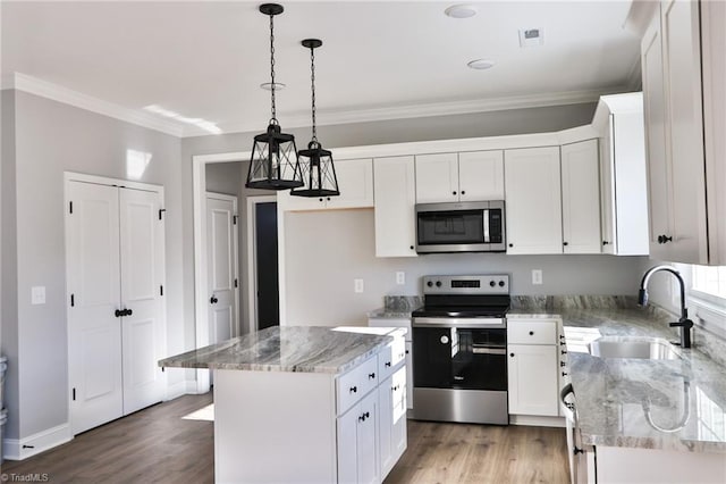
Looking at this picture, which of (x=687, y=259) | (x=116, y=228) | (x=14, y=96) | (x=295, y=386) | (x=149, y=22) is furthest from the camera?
(x=116, y=228)

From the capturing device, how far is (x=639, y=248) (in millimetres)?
3541

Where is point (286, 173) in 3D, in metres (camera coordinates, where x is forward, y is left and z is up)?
(5.00, 0.68, 0.61)

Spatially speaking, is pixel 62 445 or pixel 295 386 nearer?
pixel 295 386

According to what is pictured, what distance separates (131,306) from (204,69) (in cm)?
222

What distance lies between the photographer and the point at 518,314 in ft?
14.0

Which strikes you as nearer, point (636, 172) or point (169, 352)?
point (636, 172)

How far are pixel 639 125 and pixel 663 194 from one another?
1.67 meters

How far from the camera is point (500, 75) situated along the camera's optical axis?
13.5ft

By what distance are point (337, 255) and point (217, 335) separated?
185cm

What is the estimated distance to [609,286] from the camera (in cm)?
454

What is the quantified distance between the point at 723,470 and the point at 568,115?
363 centimetres

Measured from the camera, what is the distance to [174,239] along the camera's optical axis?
5.46 m

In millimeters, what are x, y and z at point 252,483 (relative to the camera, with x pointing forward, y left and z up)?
(2609, 512, -1117)

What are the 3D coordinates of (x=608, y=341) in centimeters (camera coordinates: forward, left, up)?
(307, -134, -54)

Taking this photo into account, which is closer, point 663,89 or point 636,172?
point 663,89

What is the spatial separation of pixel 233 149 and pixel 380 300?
207cm

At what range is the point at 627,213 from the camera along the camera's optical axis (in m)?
3.56

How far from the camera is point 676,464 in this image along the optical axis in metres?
1.57

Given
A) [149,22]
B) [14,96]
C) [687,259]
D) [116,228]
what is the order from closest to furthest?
[687,259], [149,22], [14,96], [116,228]

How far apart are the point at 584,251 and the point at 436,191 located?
1233 mm

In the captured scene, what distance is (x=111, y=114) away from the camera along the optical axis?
15.6ft

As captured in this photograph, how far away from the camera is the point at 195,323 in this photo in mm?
5547
